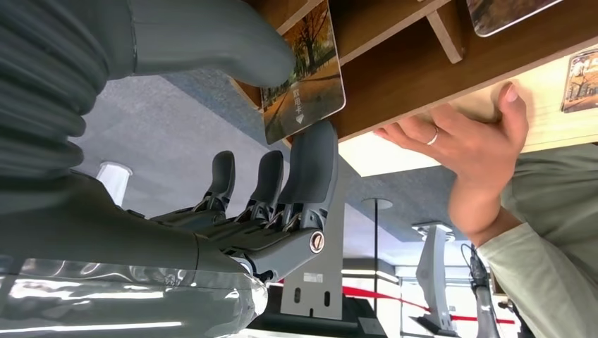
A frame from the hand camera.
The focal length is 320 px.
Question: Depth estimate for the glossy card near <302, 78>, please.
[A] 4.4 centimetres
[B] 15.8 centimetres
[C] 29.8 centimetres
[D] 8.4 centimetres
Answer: B

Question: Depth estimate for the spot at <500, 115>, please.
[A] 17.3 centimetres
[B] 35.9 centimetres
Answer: B

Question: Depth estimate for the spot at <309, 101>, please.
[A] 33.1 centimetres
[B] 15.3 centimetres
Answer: B

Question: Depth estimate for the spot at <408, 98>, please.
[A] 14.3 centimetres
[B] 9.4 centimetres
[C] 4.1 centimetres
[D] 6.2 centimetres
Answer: A

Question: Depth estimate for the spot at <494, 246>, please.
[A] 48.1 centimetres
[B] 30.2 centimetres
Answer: A

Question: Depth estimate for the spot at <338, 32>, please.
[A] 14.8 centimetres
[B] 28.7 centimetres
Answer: A

